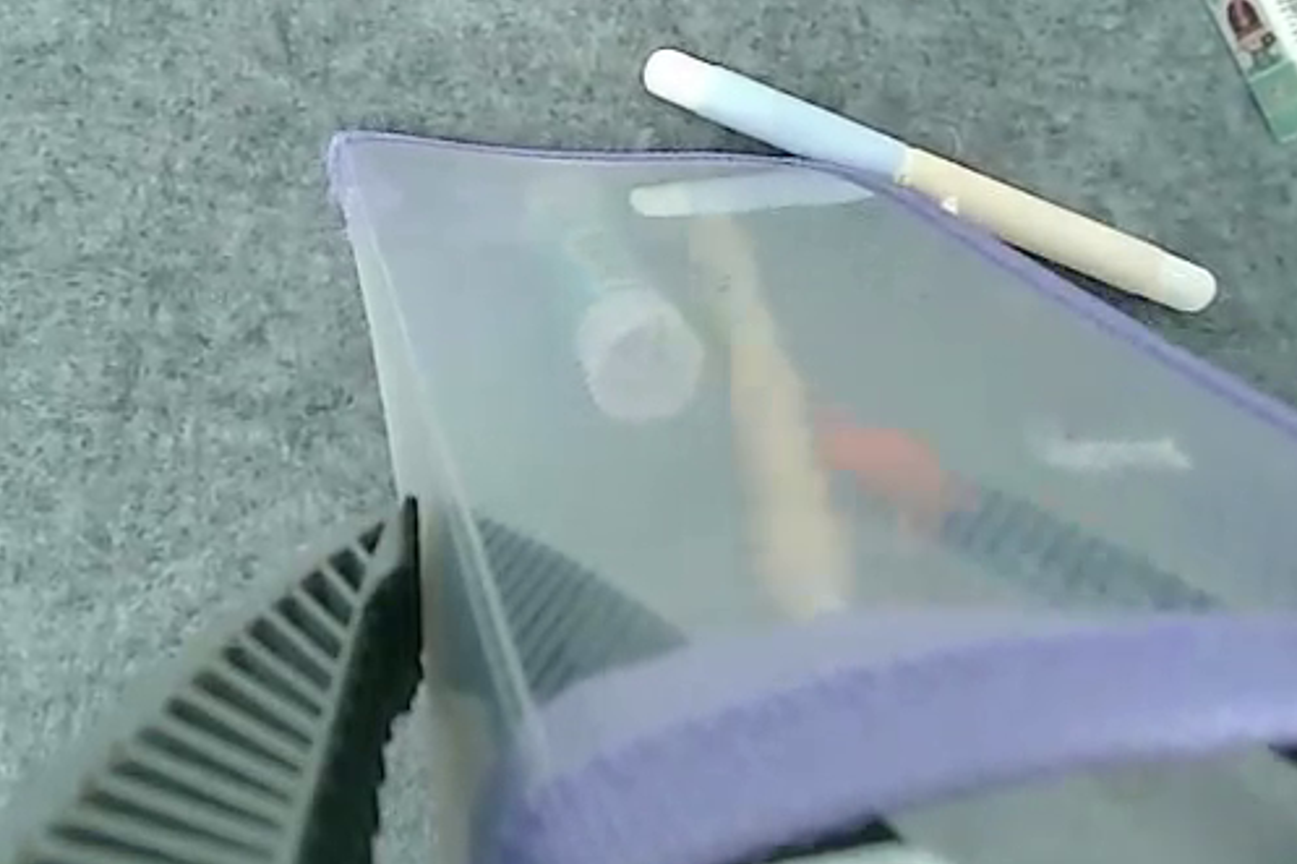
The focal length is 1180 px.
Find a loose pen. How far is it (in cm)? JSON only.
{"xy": [917, 176], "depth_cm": 27.2}
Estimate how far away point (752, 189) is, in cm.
27.2
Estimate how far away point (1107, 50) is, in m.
0.291
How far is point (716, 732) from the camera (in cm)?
8.1
